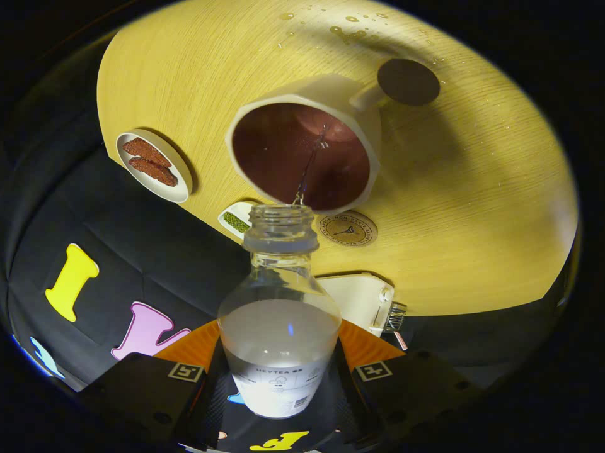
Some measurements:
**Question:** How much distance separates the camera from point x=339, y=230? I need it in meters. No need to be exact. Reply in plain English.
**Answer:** The estimated depth of point x=339, y=230 from the camera is 0.32 meters.

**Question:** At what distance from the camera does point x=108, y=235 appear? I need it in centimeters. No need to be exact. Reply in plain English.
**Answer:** Measured from the camera, point x=108, y=235 is 44 centimeters away.

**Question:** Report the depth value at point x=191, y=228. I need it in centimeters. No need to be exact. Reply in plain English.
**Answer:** Measured from the camera, point x=191, y=228 is 59 centimeters away.

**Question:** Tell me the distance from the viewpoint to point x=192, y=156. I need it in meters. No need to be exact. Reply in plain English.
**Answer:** Relative to the camera, point x=192, y=156 sits at a depth of 0.28 meters.

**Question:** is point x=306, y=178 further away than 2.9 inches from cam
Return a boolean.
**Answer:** True

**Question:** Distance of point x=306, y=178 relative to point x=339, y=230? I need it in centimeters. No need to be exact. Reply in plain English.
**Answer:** In the real scene, point x=339, y=230 and point x=306, y=178 are separated by 18 centimeters, point to point.

